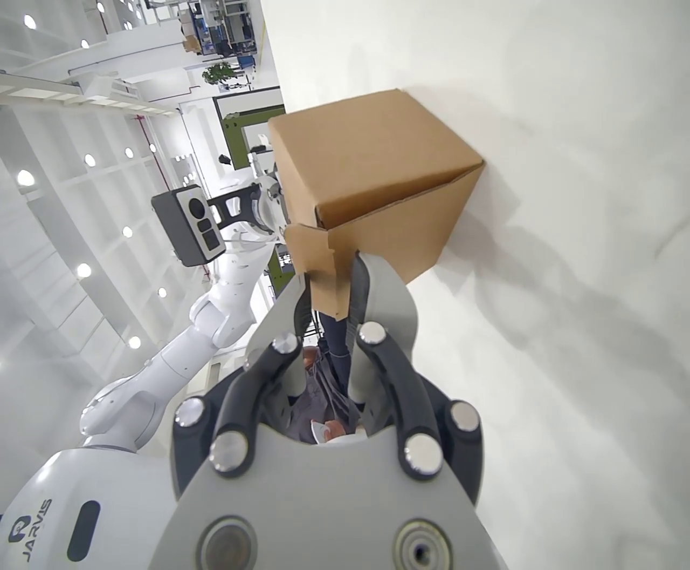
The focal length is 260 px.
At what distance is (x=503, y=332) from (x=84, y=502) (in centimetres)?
52.3

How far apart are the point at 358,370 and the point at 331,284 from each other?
47 millimetres

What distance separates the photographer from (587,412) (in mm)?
91

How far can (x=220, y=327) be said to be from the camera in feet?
1.714

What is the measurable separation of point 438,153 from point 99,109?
308.17 inches

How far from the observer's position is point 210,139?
19.573ft

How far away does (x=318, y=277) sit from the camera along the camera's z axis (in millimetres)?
124

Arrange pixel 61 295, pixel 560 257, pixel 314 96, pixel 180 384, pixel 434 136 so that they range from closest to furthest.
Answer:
pixel 560 257 < pixel 434 136 < pixel 314 96 < pixel 180 384 < pixel 61 295

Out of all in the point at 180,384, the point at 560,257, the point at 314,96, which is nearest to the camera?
the point at 560,257

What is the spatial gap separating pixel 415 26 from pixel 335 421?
1.016 m

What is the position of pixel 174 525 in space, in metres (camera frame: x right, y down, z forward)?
(-0.030, 0.048, 0.044)

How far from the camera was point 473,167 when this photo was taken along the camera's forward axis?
0.109m

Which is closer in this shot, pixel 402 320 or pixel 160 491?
pixel 402 320

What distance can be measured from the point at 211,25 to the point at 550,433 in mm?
6463

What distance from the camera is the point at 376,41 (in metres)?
0.157

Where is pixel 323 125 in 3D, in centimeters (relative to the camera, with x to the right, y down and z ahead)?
(-0.5, -7.5, 12.8)

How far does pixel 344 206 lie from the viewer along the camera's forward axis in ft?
0.340

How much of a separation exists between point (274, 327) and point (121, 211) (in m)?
6.826

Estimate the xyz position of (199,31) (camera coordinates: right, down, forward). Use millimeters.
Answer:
(-2440, -4441, 4354)

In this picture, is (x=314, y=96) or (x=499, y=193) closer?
(x=499, y=193)

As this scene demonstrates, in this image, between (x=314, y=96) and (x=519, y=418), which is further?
(x=314, y=96)

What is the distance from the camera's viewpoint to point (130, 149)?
5784mm

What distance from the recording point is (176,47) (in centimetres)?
461.9
